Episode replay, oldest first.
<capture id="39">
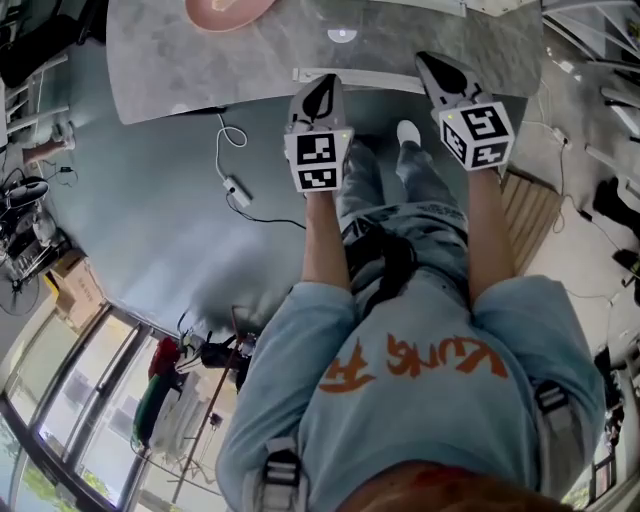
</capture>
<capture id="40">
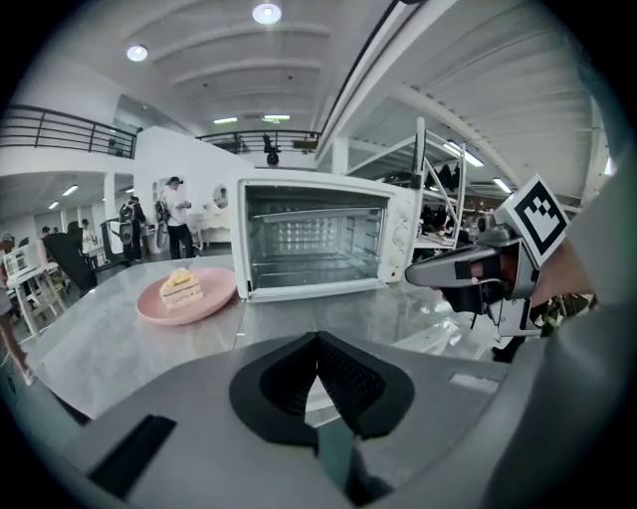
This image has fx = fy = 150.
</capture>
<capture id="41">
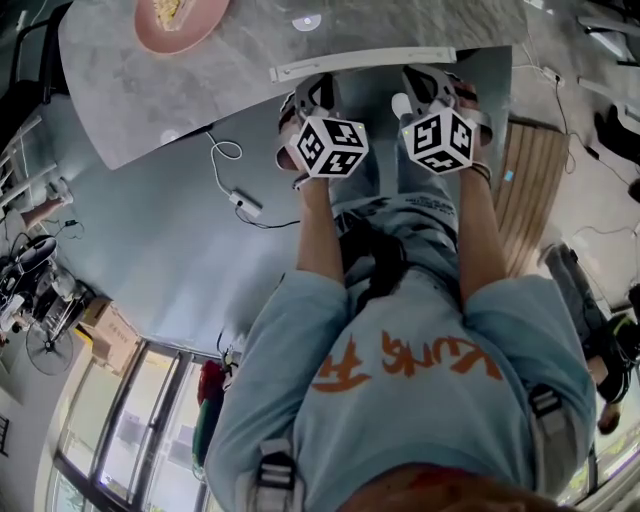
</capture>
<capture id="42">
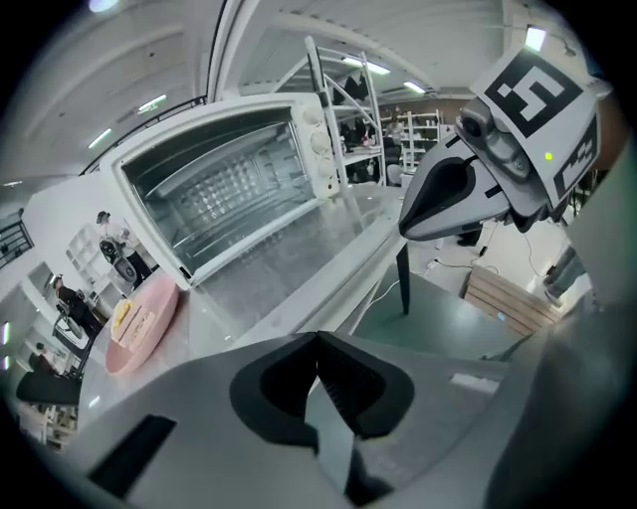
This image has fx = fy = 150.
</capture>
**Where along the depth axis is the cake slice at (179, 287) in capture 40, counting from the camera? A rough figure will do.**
25 cm

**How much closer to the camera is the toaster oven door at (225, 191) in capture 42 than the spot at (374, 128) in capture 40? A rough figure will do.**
183 cm

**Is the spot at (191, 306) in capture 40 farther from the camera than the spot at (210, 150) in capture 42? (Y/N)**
Y

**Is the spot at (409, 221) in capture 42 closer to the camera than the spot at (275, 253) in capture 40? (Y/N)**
Y

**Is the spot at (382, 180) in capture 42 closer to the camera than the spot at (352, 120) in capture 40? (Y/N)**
Y

